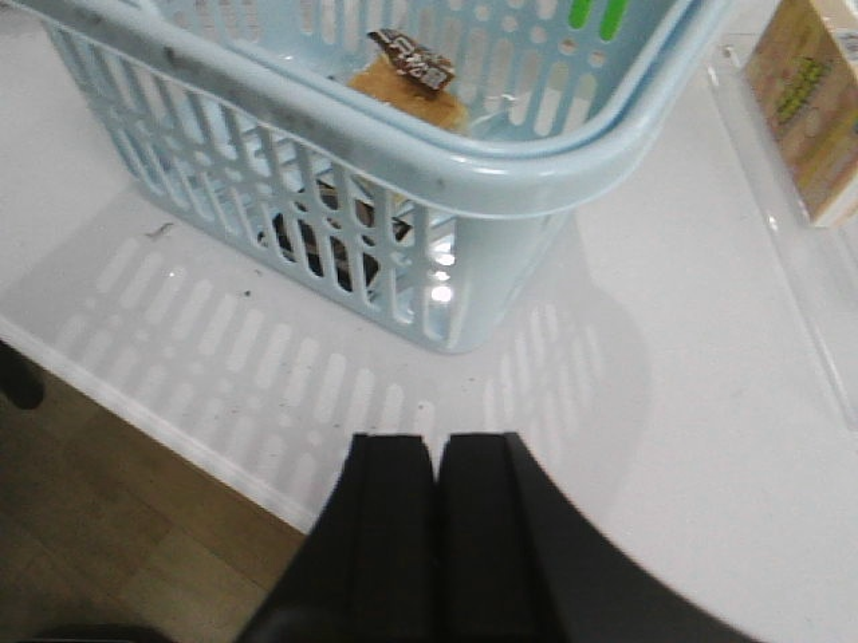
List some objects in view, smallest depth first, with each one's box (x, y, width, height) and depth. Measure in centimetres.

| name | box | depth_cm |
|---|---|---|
| light blue plastic basket | [12, 0, 717, 352] | 27.7 |
| brown snack package | [367, 28, 87, 63] | 41.3 |
| clear plastic tray | [709, 33, 149, 397] | 42.9 |
| cardboard box | [745, 0, 113, 226] | 44.5 |

